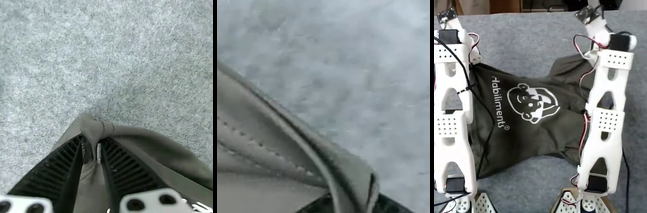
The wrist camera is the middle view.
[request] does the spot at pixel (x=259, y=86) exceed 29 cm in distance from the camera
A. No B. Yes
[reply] A
